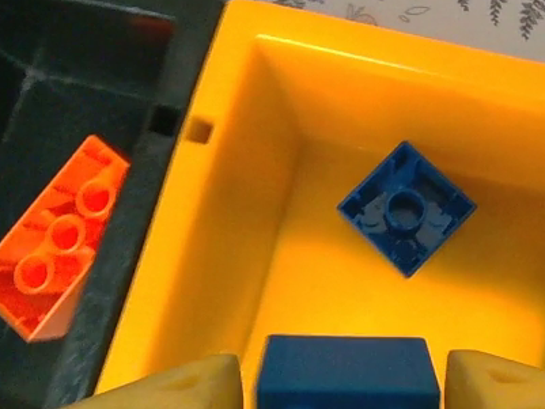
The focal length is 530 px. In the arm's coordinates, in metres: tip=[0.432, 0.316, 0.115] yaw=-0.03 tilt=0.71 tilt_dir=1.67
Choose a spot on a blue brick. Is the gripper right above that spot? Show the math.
Blue brick: at (347, 405)
Going straight down, the gripper lands at: (343, 377)
Gap right in the picture ≈ 0.002 m
Gap up in the picture ≈ -0.003 m
Picture right, in the arm's axes = (cos(yaw), sin(yaw)) = (cos(-0.03), sin(-0.03)) = (1.000, -0.030)
Picture up, in the arm's axes = (-sin(yaw), cos(yaw)) = (0.030, 1.000)
Move = gap right * picture right + gap up * picture up = 0.002 * (1.000, -0.030) + (-0.003) * (0.030, 1.000) = (0.002, -0.003) m
New position = tip + move = (0.432, 0.316) + (0.002, -0.003) = (0.434, 0.313) m
Length of the move = sqrt(0.002^2 + (-0.003)^2) = 0.004 m
Lined up (within 0.02 m)? 0.004 < 0.02, so yes
